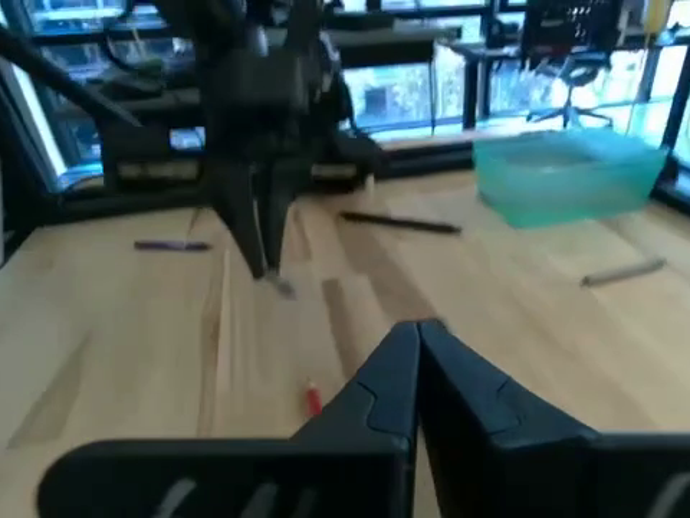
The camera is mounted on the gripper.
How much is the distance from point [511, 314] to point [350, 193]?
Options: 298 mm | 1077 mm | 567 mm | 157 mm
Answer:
298 mm
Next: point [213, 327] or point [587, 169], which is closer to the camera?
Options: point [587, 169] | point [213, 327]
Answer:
point [213, 327]
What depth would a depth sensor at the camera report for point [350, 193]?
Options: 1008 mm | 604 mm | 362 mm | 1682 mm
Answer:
604 mm
